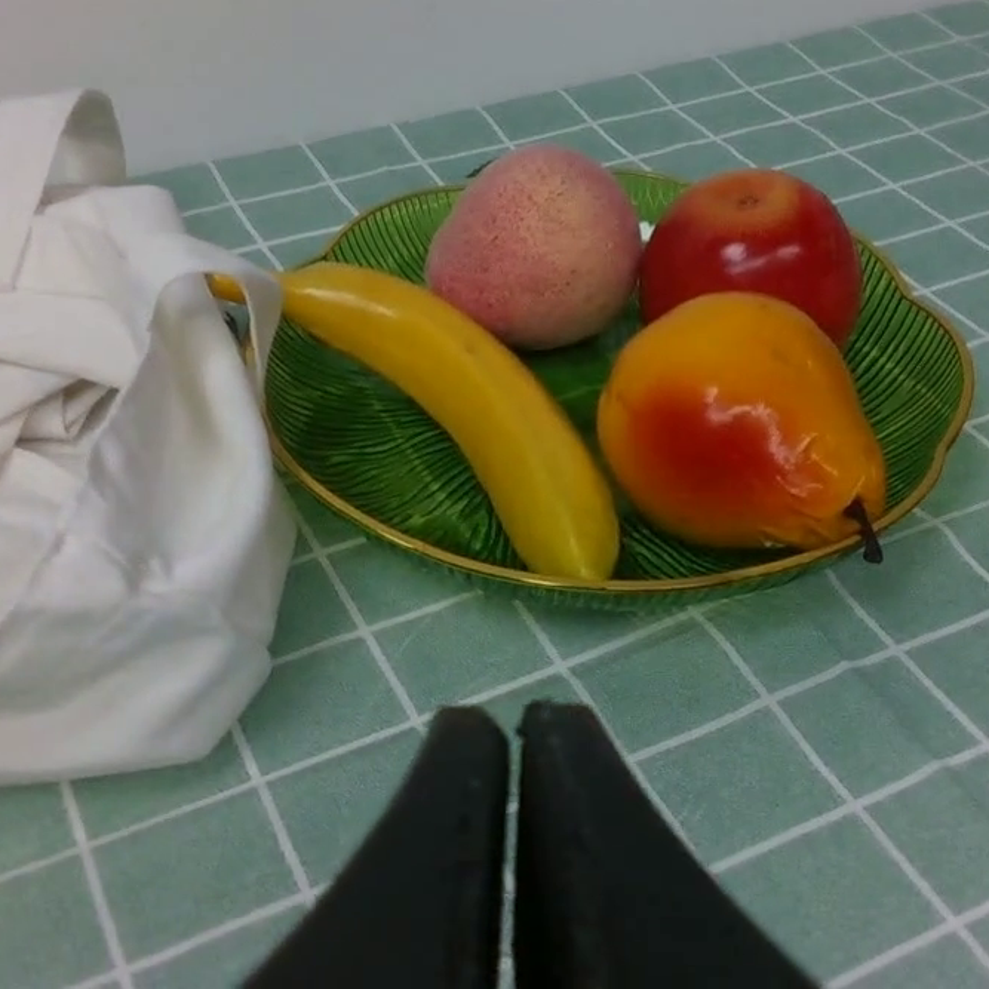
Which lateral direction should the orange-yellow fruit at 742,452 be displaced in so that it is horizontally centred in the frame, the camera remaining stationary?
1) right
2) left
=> 2
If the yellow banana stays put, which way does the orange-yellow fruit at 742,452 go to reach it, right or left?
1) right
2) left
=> 2
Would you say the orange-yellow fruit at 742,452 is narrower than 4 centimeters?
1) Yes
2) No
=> 2
